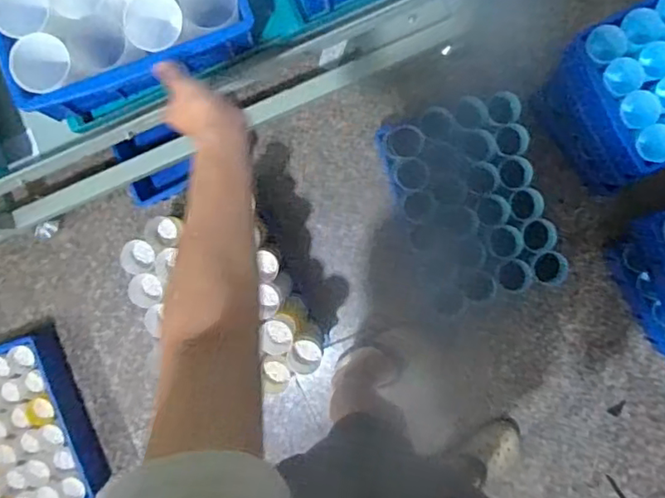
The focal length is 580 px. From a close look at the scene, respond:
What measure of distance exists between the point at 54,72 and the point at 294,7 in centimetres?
28.0

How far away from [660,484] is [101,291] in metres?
1.34

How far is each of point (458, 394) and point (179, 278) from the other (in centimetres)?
95.4

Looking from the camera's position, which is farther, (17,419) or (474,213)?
(17,419)

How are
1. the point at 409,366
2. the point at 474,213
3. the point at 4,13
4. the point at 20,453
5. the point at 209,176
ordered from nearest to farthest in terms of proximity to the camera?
the point at 209,176
the point at 4,13
the point at 474,213
the point at 409,366
the point at 20,453

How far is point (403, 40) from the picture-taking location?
117.5 centimetres

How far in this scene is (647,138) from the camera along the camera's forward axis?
0.99 meters

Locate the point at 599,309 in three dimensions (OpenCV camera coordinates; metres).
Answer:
(0.587, 0.130, 1.306)

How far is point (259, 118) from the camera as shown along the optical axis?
1.22m

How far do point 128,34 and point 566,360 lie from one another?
1141mm

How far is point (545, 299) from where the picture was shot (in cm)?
129.3

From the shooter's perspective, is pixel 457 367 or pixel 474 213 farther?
pixel 457 367

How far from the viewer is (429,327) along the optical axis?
1.20m

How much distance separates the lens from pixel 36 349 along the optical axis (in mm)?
1316

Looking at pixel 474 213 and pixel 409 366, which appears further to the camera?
pixel 409 366

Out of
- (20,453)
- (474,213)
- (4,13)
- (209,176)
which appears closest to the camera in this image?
(209,176)

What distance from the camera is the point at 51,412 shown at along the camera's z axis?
135.3 centimetres

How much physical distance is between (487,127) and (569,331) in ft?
1.81

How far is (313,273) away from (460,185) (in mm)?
420

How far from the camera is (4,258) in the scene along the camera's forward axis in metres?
1.36

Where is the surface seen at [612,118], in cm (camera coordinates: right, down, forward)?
(48.5, -22.9, 100.7)

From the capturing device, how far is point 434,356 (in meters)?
1.22

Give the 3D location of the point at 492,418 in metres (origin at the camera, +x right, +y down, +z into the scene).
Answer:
(0.352, 0.371, 1.315)
